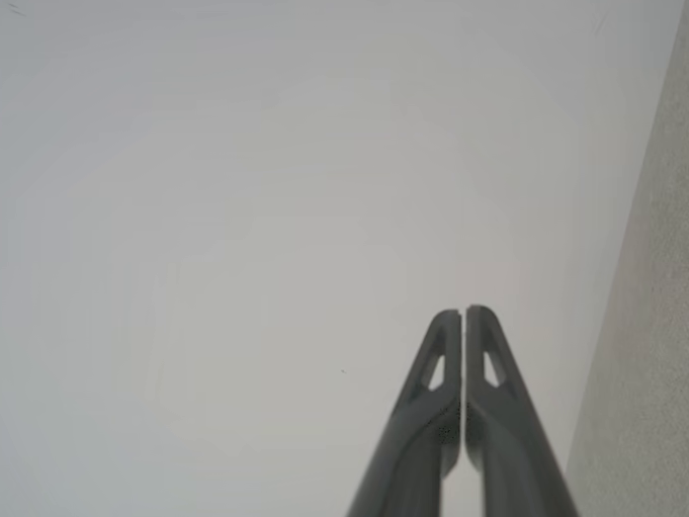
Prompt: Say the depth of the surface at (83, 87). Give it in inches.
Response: approx. 21.9 inches

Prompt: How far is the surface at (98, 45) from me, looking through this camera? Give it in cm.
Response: approx. 53.8 centimetres

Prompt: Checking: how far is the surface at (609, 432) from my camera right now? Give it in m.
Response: approx. 0.360 metres

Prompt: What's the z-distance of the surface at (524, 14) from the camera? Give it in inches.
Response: approx. 18.1 inches

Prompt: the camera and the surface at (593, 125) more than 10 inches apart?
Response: yes

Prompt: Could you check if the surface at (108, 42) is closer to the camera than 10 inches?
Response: no

